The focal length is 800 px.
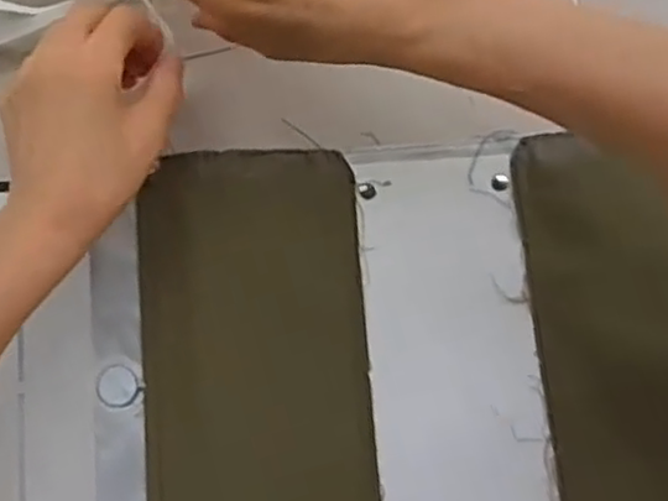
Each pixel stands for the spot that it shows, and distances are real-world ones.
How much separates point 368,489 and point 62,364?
17.5 centimetres

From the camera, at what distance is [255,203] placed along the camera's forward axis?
1.459ft

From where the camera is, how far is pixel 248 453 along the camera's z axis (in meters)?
0.431

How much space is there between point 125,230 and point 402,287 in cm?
15.6

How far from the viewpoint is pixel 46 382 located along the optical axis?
0.419m

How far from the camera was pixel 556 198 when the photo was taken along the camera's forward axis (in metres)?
0.463

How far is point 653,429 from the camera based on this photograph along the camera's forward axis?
0.445 meters

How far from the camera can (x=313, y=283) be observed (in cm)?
44.6

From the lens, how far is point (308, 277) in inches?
17.56

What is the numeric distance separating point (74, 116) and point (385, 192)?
0.597ft

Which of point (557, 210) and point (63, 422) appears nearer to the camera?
point (63, 422)

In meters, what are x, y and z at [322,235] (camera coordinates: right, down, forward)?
(-0.007, -0.009, 0.449)

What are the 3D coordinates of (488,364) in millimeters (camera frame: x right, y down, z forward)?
(82, 61, 450)

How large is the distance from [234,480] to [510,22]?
265 millimetres

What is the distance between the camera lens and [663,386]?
44.8 centimetres

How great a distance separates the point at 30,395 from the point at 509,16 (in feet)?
0.989

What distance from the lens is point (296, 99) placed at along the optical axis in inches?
17.93

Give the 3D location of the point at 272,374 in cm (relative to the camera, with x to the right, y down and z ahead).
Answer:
(-3.4, 6.6, 43.8)

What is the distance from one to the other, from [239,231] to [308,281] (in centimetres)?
4.7
